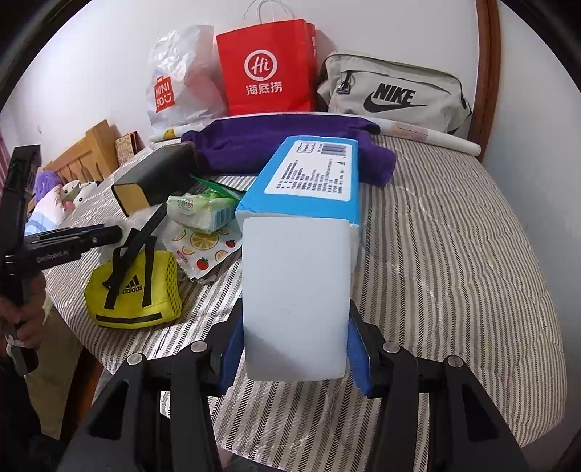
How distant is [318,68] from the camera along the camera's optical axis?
44.5 cm

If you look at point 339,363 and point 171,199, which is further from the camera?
point 171,199

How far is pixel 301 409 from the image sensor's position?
114 millimetres

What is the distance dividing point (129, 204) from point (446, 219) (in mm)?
408

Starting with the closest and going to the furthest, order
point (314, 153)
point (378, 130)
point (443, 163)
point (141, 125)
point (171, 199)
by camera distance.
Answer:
point (171, 199), point (314, 153), point (443, 163), point (378, 130), point (141, 125)

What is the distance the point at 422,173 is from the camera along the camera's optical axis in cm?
29.8

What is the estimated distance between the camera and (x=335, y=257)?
105 mm

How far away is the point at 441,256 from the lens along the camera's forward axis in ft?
0.607

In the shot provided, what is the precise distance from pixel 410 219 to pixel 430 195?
74mm

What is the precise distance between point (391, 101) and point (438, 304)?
429 millimetres

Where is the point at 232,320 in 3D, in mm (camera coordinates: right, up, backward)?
(-29, -34, -96)

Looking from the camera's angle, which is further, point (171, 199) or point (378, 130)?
point (378, 130)

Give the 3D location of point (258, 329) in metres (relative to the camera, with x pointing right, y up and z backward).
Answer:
(-0.017, -0.040, -0.100)

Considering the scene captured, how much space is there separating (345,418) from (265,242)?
11.9 cm

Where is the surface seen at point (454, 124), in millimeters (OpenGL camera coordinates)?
(396, 303, -389)

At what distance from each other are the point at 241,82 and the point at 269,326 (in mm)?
584

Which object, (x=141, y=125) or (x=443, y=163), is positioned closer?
(x=443, y=163)

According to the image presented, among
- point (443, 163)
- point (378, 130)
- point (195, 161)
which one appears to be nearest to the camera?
point (195, 161)

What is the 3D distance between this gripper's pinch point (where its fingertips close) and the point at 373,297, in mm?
70

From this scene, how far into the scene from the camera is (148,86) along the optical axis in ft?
1.418

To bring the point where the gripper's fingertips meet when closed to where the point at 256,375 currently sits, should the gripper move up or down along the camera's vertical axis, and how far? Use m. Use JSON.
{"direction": "down", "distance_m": 0.029}

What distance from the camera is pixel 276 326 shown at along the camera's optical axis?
100mm

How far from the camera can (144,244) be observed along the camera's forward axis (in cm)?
18.3

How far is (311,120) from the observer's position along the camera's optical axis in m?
0.407

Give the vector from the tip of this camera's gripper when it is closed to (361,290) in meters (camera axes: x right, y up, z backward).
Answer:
(0.052, 0.001, -0.040)

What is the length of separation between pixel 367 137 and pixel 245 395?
35.9 centimetres

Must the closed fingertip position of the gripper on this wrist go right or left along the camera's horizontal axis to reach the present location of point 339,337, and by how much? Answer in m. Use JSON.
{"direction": "right", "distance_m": 0.021}
